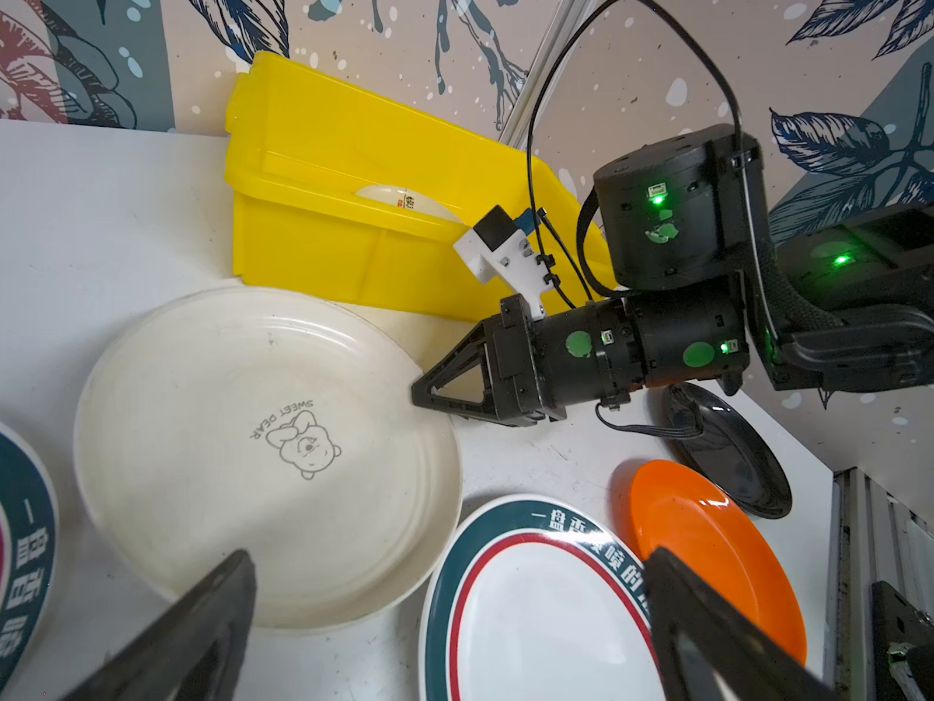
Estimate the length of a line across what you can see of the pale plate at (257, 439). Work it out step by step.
Actual size: about 20.5 cm
Opposite edges: (80, 399), (457, 513)
Apparent size = sqrt((457 - 80)^2 + (513 - 399)^2) = 394 px
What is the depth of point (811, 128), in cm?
48.9
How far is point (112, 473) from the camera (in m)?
0.190
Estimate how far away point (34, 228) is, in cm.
27.6
